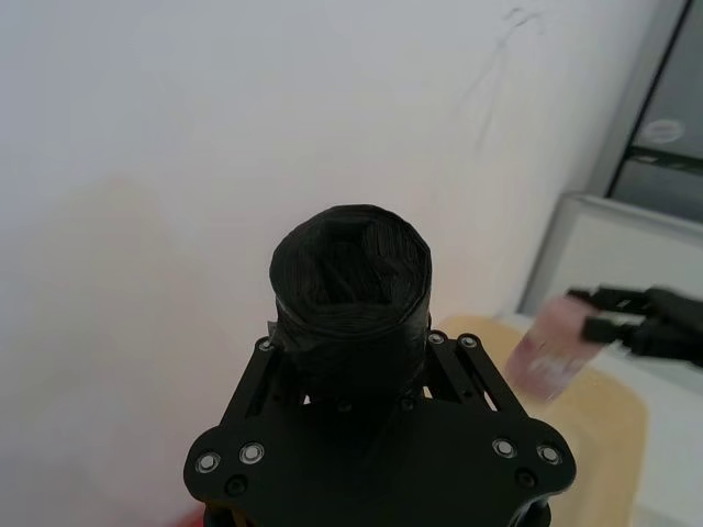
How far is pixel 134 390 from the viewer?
0.719 feet

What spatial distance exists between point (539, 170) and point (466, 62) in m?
0.346

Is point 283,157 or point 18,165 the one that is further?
point 283,157

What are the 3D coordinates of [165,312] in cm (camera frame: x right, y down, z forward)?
(-9.3, 2.4, 21.6)

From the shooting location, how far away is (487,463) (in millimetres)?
111

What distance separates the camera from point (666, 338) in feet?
0.904

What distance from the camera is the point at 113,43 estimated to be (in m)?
0.155

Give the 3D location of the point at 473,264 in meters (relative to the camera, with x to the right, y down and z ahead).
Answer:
(0.170, -0.001, 0.594)

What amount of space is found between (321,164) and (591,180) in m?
0.898

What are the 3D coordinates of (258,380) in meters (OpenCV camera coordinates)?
(-0.031, 0.039, 0.145)

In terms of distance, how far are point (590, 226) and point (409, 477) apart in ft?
2.767

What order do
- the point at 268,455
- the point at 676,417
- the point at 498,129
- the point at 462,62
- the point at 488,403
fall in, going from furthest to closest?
the point at 676,417 → the point at 498,129 → the point at 462,62 → the point at 488,403 → the point at 268,455

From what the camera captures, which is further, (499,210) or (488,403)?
(499,210)

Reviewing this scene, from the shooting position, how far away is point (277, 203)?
0.824 feet

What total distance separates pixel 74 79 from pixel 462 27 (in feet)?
0.957

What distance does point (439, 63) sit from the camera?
333 mm

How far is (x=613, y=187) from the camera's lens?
0.945 meters

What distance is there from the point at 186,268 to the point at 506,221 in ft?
1.703

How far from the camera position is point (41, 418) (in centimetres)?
18.4

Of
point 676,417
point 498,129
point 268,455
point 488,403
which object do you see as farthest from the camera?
point 676,417

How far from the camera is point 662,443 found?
0.600 meters

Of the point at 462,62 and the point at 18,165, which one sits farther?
the point at 462,62

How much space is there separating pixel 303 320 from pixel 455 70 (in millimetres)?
312
